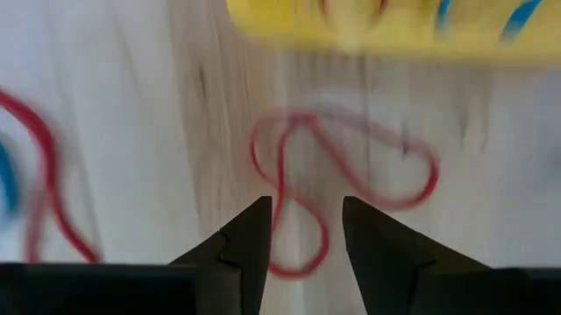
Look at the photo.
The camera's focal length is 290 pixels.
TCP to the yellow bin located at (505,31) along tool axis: 3 cm.
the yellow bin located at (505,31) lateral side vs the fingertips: Right.
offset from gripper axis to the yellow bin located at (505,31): 8 cm to the right, then 6 cm up.
